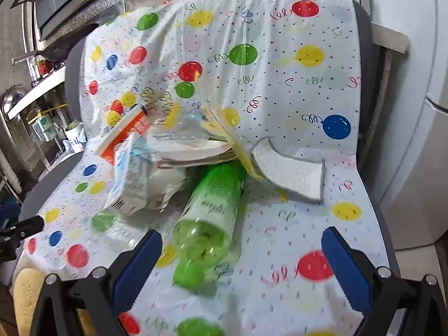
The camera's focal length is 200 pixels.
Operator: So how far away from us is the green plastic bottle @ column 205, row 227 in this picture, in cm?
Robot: about 20.0 centimeters
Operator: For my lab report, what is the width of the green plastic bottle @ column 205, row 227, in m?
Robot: about 0.061 meters
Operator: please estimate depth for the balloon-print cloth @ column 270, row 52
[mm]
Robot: about 300 millimeters
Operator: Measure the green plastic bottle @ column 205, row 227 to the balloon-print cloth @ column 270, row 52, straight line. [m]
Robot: about 0.306 meters
